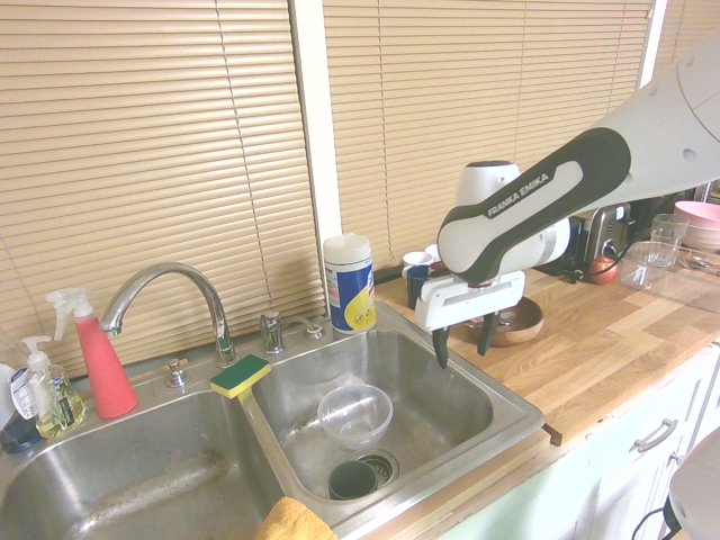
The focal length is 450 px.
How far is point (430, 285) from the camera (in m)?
0.68
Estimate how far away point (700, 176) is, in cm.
38.6
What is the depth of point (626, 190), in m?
0.41
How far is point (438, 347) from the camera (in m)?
0.76
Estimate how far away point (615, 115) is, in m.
0.41
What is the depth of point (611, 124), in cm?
40.5
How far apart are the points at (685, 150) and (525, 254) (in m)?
0.21
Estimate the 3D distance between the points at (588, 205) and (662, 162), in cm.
6.8
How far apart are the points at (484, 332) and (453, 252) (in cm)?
29.4
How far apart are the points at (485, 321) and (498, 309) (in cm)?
3.6
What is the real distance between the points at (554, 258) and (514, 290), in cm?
17.1
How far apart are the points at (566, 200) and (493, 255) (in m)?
0.11
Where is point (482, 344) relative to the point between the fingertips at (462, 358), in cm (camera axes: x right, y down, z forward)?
3.6, -2.3, 0.8
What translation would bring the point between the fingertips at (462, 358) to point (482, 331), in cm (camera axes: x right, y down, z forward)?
3.4, -4.8, 0.1
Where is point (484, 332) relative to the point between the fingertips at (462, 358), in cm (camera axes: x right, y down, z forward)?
3.7, -4.7, -0.4
